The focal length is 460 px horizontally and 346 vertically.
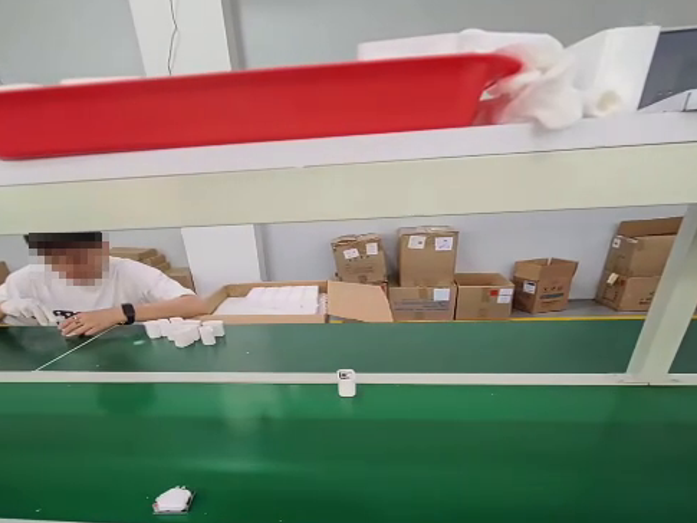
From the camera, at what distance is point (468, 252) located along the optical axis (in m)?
3.423

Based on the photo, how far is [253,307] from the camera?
154.5 cm

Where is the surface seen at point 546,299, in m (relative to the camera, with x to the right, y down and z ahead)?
(1.468, 0.398, 3.604)

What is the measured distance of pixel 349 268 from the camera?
3.291 meters

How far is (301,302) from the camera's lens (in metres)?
1.540

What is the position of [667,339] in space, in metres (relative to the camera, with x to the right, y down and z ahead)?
(0.499, 0.166, 0.748)

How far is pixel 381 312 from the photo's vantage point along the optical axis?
1.401 m

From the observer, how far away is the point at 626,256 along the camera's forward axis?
12.148 feet

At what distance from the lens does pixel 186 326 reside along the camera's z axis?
1.064m

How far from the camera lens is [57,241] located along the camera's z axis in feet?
3.817

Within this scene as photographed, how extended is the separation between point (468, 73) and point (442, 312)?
3237 mm

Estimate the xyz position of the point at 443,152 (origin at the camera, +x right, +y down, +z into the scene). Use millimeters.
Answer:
(52, -76, 300)

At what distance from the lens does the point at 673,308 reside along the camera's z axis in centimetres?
73.6
